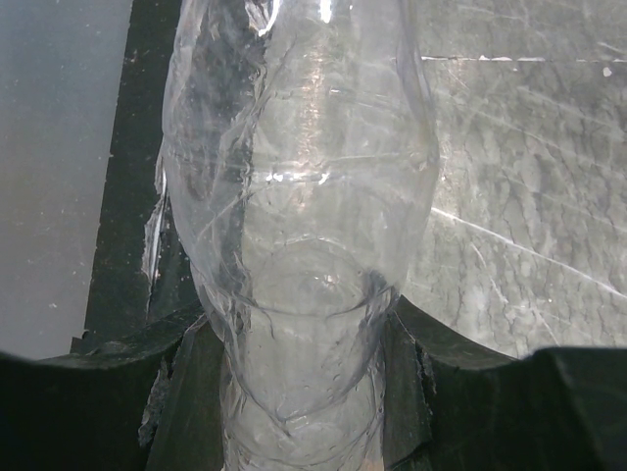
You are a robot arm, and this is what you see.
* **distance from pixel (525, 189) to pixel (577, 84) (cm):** 8.5
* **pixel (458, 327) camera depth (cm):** 26.3
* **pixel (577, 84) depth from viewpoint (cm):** 27.2
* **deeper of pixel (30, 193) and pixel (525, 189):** pixel (30, 193)
